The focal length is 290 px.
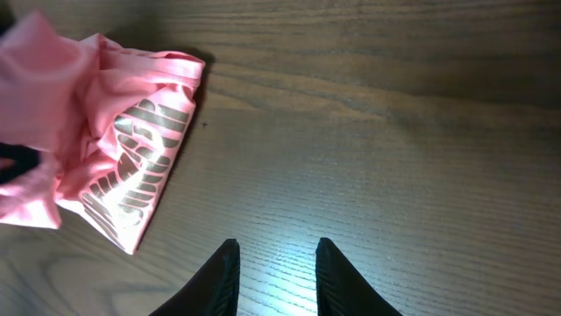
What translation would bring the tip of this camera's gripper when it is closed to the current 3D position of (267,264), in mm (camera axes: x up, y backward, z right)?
(-58, -150, -8)

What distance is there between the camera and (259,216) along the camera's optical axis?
0.820 ft

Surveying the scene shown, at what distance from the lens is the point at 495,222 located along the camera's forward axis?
0.19 meters

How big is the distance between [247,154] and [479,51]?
191mm

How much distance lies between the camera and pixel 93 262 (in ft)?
1.06

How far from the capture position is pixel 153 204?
11.36 inches

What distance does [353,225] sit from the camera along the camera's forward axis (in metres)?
0.22

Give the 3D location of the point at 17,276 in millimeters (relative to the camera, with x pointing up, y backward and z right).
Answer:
(-159, -373, -344)

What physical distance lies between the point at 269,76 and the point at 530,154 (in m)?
0.20

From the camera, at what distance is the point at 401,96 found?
0.21m

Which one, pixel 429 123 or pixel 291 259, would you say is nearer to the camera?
pixel 429 123

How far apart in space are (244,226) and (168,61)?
0.549ft

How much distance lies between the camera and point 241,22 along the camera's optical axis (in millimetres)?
265

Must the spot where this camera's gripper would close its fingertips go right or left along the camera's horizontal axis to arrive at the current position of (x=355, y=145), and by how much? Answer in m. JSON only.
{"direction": "right", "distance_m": 0.061}

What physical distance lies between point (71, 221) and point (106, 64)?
0.637ft

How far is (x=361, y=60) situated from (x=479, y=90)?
3.31 inches

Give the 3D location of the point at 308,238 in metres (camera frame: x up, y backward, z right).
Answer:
(-0.067, -0.233, 0.025)

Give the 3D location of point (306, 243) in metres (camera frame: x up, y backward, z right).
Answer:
(-0.071, -0.233, 0.023)

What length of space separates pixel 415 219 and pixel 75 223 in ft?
1.20

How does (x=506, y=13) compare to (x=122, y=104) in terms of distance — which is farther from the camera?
(x=122, y=104)

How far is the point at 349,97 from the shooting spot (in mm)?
226

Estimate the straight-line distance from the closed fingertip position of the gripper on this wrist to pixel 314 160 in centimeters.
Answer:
14.6

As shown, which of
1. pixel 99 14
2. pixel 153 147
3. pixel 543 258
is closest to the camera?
pixel 543 258

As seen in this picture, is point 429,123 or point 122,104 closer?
point 429,123

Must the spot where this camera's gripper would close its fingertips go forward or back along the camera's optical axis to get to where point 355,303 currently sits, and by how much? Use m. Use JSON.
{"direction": "back", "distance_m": 0.037}

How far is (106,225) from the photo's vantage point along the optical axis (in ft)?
0.99

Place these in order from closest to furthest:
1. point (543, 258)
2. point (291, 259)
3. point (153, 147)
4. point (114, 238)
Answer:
point (543, 258), point (291, 259), point (153, 147), point (114, 238)
